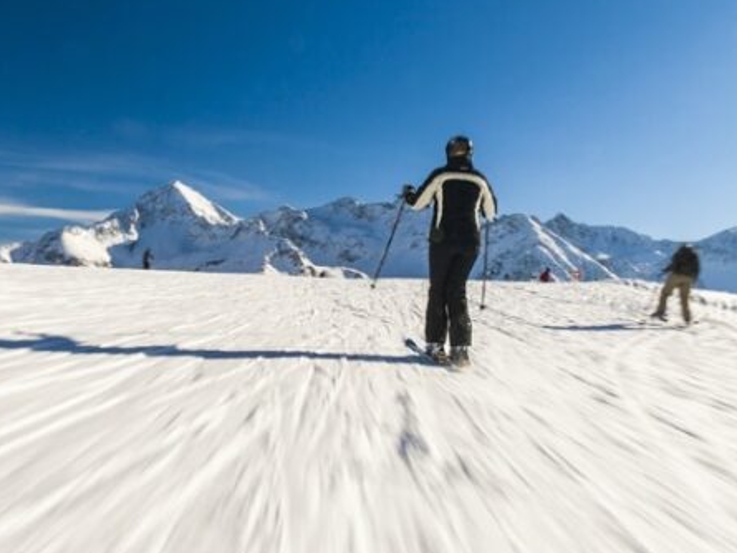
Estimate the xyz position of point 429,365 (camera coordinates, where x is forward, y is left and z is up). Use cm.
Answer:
(463, -50, -80)

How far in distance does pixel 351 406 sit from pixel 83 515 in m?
1.75

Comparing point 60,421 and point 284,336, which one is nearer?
point 60,421

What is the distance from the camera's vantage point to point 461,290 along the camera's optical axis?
506 cm

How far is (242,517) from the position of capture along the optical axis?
1.54 metres

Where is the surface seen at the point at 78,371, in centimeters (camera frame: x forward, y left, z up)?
(309, 192, -63)

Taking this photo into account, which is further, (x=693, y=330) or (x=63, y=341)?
(x=693, y=330)

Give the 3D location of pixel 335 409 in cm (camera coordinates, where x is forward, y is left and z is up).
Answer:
(287, 21, -76)

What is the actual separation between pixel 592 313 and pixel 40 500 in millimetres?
11609

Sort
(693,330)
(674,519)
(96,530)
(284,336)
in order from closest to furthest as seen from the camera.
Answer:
(96,530) → (674,519) → (284,336) → (693,330)

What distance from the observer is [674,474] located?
8.14 ft

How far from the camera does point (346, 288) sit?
15836mm

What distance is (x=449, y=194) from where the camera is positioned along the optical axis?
5.11 m

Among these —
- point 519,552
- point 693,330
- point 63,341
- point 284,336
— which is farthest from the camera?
point 693,330

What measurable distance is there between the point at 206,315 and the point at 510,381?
416 centimetres

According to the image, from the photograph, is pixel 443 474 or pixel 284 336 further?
pixel 284 336

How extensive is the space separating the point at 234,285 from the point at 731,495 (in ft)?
41.9

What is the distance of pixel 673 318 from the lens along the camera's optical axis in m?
11.4

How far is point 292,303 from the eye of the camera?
30.9ft

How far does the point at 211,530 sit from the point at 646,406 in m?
3.34

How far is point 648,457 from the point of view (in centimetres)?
269

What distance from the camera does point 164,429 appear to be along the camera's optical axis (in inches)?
88.2

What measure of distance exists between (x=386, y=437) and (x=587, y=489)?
84 cm
